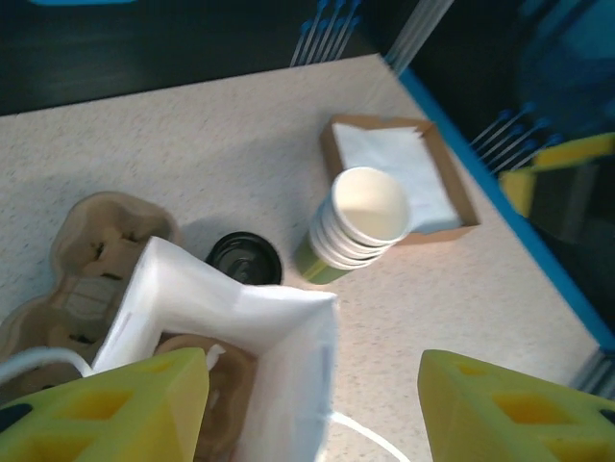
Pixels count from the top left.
TCP advance needed to reach the lid near (243, 260): 311 millimetres
end effector approach distance the brown carrier near (236, 383): 208 millimetres
left or right from the jaws to the lid near (243, 260): Left
Vertical direction from the gripper axis to the brown carrier near (236, 383) in wrist view: Down
lateral correction for the brown carrier near (236, 383): Left
